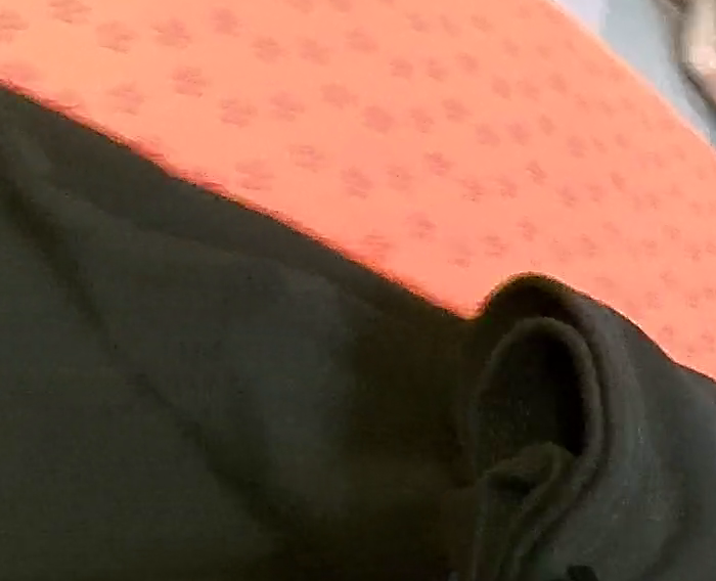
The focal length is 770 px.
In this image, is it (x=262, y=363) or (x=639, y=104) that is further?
(x=639, y=104)

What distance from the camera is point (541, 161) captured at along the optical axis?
30.9 cm

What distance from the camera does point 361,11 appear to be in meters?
0.277

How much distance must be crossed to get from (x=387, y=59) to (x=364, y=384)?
12.9cm

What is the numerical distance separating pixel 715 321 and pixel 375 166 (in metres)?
0.204

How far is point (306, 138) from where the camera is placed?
243 mm

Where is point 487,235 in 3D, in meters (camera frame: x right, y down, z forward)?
(0.046, -0.020, 0.275)

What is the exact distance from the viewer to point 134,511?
0.552 ft

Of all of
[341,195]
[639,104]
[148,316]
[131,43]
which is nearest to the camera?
[148,316]

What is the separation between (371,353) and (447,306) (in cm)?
4.8

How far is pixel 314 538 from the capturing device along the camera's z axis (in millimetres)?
189

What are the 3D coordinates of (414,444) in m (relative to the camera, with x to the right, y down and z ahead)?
(0.016, 0.043, 0.211)

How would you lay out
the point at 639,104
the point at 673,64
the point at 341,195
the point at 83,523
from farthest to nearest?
the point at 673,64
the point at 639,104
the point at 341,195
the point at 83,523

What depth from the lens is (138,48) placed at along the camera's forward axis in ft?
0.714

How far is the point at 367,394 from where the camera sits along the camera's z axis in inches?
8.24

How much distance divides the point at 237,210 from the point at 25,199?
5.9cm

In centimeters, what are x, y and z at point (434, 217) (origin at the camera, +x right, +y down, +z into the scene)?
(2.6, -2.5, 26.4)

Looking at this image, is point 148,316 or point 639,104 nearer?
point 148,316

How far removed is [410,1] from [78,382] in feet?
0.659

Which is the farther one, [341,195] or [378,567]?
[341,195]

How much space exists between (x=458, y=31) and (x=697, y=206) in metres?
0.167

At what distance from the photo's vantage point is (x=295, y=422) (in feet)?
0.641

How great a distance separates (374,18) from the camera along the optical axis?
0.914 ft
